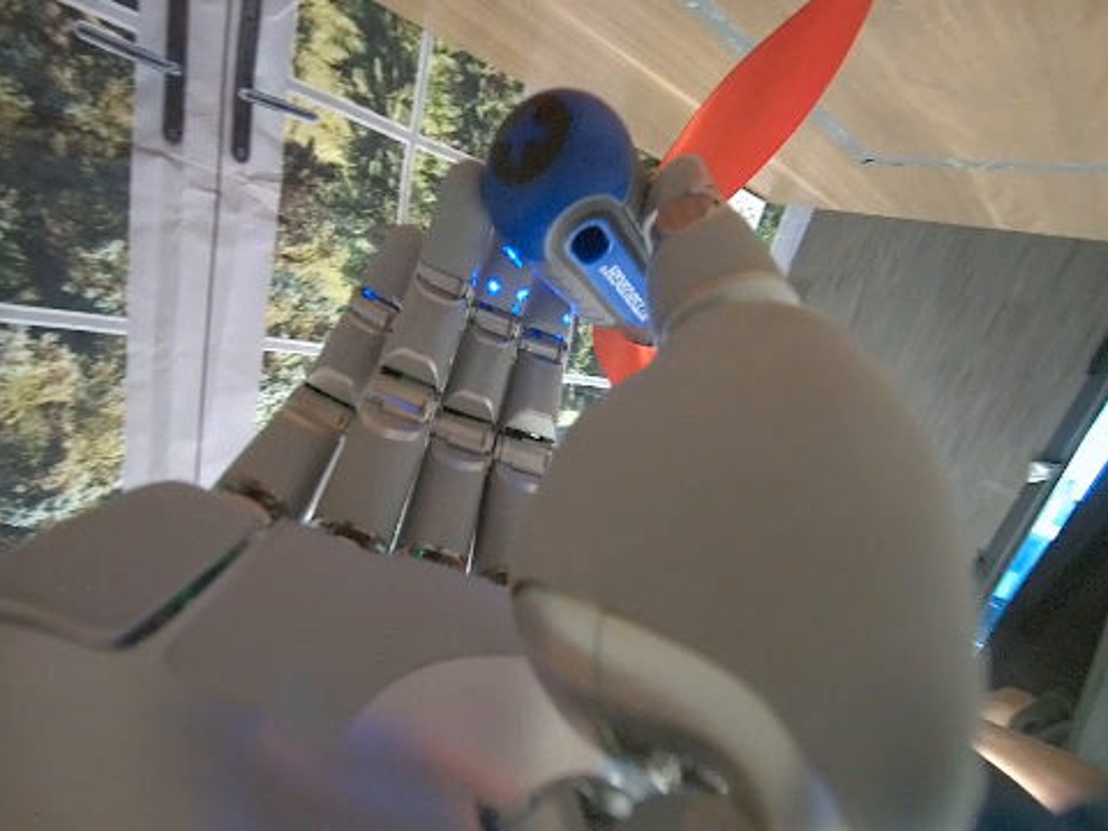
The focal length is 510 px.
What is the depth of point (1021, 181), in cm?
42.1
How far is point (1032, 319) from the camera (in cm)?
139.7
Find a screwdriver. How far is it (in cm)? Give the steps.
Pixel: (562, 169)
Edge pixels: (495, 230), (638, 200)
Span in pixels = √((638 - 495)² + (230 - 200)²) = 146 px
Real span ≈ 3.0 cm
Depth = focal length × real span / span in pixels = 510 × 3.0 / 146 = 10.5 cm
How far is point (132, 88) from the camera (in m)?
0.368
